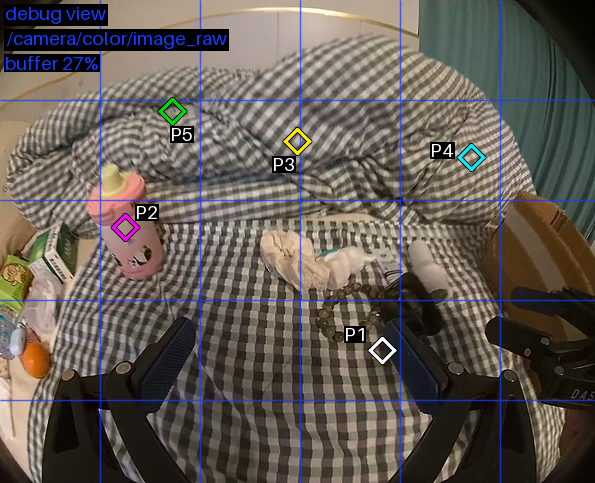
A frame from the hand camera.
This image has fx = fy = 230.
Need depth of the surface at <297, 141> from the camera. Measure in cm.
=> 28.2 centimetres
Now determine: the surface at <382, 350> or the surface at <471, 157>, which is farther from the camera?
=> the surface at <471, 157>
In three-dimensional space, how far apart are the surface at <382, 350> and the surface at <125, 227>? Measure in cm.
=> 32.3 centimetres
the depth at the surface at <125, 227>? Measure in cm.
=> 22.2 centimetres
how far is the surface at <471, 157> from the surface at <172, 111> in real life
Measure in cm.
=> 52.3 centimetres
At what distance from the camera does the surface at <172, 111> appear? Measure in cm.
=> 29.5 centimetres
